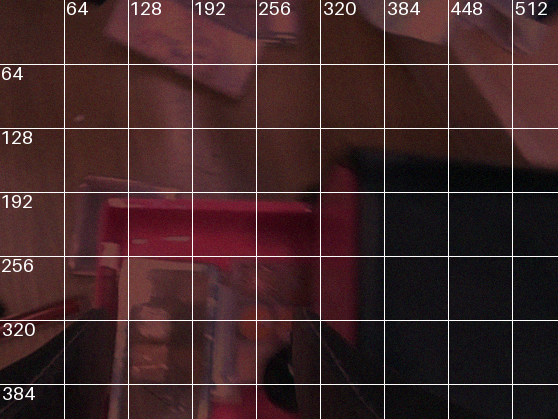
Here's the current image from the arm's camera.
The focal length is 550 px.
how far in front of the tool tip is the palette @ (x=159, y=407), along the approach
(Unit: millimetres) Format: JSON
{"answer_mm": 37}
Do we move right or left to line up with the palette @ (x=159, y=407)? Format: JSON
{"answer": "left"}
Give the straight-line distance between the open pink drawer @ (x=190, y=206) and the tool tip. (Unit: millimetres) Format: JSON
{"answer_mm": 145}
